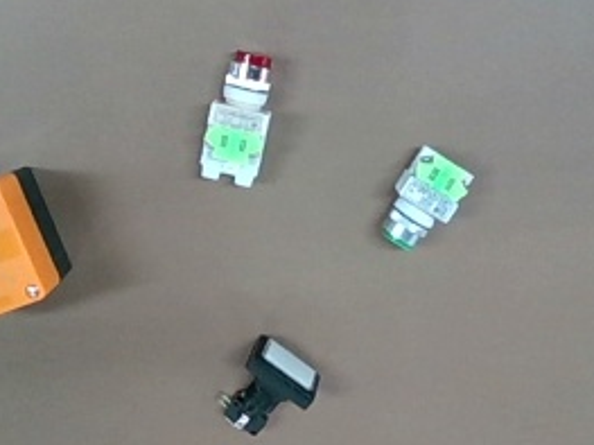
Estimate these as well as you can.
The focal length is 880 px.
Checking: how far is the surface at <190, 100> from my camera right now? Approximately 567 mm.
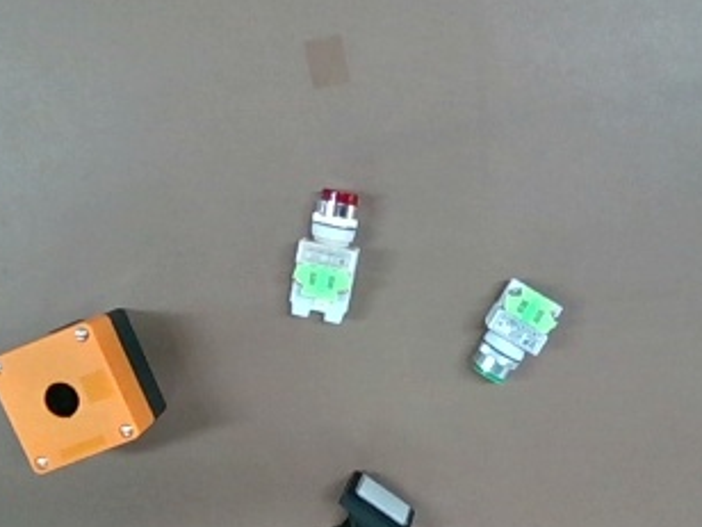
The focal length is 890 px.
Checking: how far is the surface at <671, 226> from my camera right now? Approximately 564 mm.
